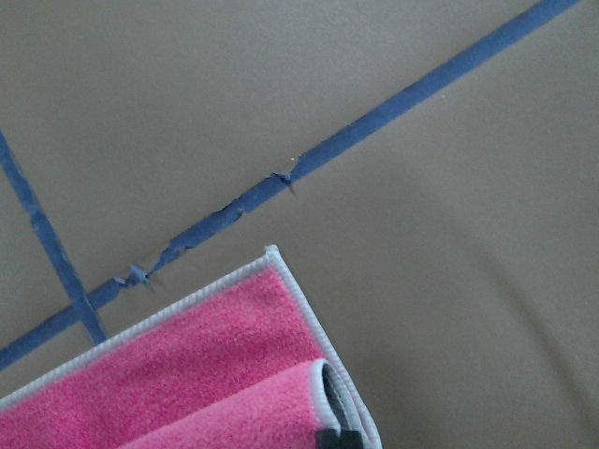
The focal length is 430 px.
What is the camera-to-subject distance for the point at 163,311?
0.739 feet

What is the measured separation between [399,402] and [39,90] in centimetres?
25.7

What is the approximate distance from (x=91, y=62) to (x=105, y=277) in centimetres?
12.0

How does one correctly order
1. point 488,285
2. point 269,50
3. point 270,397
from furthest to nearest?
point 269,50, point 488,285, point 270,397

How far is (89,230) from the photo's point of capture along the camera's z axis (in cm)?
23.6

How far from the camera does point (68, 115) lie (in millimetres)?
242

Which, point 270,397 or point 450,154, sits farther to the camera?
point 450,154

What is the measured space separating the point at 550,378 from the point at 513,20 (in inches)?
6.67

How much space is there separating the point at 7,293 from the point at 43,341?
1.38 inches

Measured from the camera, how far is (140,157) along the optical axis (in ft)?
0.77

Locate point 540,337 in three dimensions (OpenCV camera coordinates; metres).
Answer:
(0.110, 0.052, 0.198)

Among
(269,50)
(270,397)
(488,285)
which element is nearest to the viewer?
(270,397)

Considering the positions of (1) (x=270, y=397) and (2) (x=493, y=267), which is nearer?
(1) (x=270, y=397)

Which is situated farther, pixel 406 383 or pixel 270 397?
pixel 406 383

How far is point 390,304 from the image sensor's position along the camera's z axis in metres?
0.21

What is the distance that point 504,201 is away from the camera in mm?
204

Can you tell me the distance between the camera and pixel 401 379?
0.21 metres

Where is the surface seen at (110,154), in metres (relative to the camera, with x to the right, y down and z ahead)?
(-0.104, -0.037, 0.237)

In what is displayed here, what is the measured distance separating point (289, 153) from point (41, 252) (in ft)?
0.49

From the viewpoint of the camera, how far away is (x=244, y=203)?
22.3 cm

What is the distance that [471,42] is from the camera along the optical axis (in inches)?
8.27

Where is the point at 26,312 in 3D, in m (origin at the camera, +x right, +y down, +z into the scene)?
(-0.152, 0.050, 0.239)

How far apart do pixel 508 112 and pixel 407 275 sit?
0.09m
